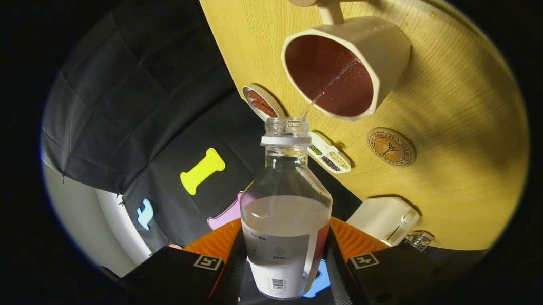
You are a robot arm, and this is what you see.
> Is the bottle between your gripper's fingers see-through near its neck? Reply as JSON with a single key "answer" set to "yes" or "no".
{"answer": "yes"}
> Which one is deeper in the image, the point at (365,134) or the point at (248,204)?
The point at (365,134)
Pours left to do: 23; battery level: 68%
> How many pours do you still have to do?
I have 23 pours left to do.
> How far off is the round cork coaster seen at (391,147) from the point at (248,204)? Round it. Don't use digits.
Twenty-eight centimetres
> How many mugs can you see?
There is one mug.
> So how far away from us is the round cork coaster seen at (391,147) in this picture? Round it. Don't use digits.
Twenty-five centimetres
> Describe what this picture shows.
A gripper with orange parts holds a clear bottle with a label, and a thin stream of liquid runs between its mouth and a pale mug with a reddish inside, near a wooden surface with a round coaster on it.
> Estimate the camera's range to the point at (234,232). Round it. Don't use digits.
Eleven centimetres
